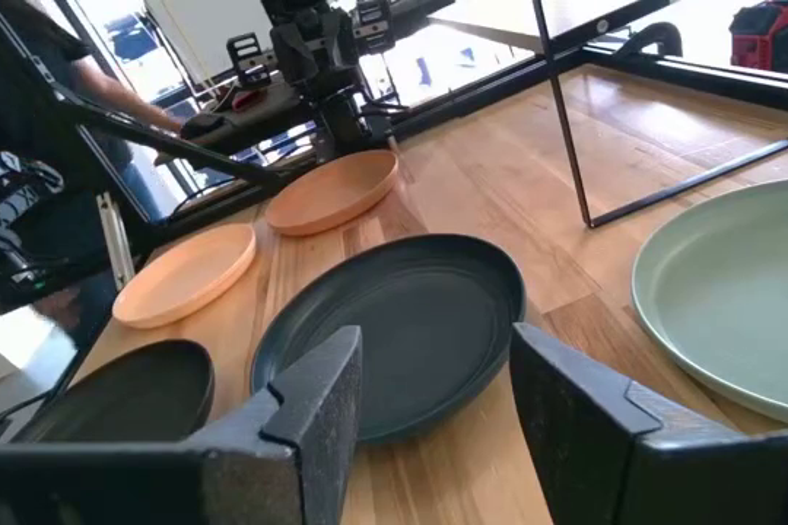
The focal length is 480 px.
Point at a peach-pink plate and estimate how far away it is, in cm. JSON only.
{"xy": [203, 264], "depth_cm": 61.8}
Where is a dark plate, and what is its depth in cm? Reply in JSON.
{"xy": [428, 290], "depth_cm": 37.0}
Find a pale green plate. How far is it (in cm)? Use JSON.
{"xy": [742, 269], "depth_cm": 28.4}
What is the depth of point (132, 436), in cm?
37.2
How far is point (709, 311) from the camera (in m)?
0.27
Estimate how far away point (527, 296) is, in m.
0.34
